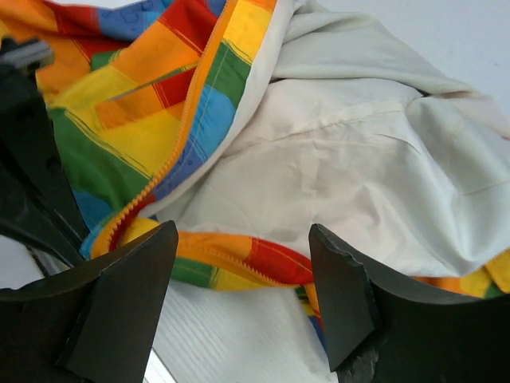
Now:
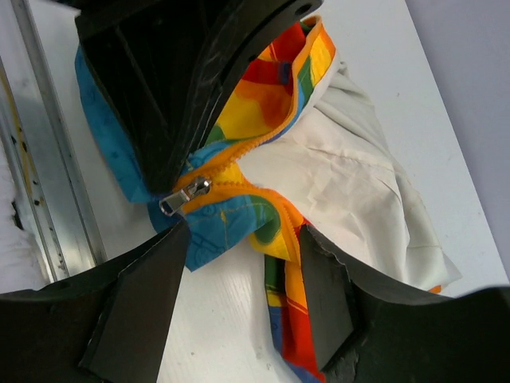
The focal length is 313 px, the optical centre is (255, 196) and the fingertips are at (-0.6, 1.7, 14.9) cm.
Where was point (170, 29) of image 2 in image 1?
out of view
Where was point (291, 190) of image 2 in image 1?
[281, 192]
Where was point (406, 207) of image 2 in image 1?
[445, 141]
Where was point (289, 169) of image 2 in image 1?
[269, 171]
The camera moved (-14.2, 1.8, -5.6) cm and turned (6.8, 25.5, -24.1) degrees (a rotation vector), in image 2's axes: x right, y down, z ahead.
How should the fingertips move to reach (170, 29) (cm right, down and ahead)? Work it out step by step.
In image 1: out of view, so can't triangulate
Depth ≈ 13.3 cm
Right of the camera = (x - centre x) * depth / focal length = (170 - 255) * 13.3 / 313 = -3.6 cm
Down from the camera = (y - centre y) * depth / focal length = (29 - 196) * 13.3 / 313 = -7.1 cm
Offset = (right, down, depth) - fingertips = (-3.6, -7.1, 13.3) - (-0.6, 1.7, 14.9) = (-3.0, -8.8, -1.6) cm
Between the fingers? no
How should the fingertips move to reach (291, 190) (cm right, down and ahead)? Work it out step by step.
In image 1: (281, 192)
Lens distortion: small
With the camera's turn undone = (281, 192) rotated by (-6.8, -25.5, 24.1) degrees = (131, 211)
Disparity in x = 131 - 291 = -160 px
Pixels from centre = 131 - 255 = -124 px
Depth = (focal length * move right - pixels from centre * move ahead) / disparity = (313 * (-14.2) - (-124) * (-5.6)) / (-160) = (-4444.6 - 694.4) / (-160) = -5139 / (-160) = 32.1 cm
Right of the camera = (x - centre x) * depth / focal length = (291 - 255) * 32.1 / 313 = 3.7 cm
Down from the camera = (y - centre y) * depth / focal length = (190 - 196) * 32.1 / 313 = -0.6 cm
Offset = (right, down, depth) - fingertips = (3.7, -0.6, 32.1) - (-0.6, 1.7, 14.9) = (4.3, -2.3, 17.2) cm
Between the fingers? no
